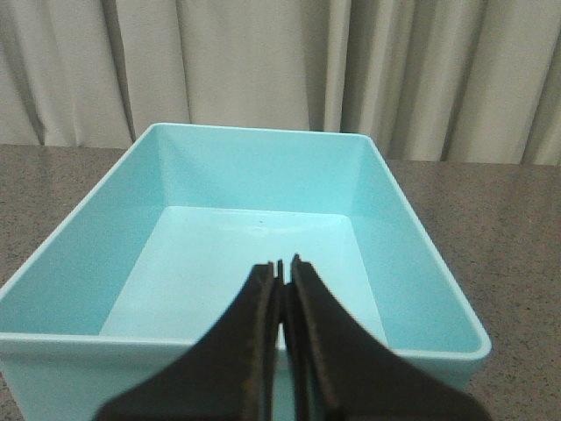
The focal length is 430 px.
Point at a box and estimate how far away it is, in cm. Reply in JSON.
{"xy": [199, 203], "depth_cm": 50.6}
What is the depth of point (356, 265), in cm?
42.6
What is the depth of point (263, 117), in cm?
66.1
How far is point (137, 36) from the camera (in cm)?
57.9
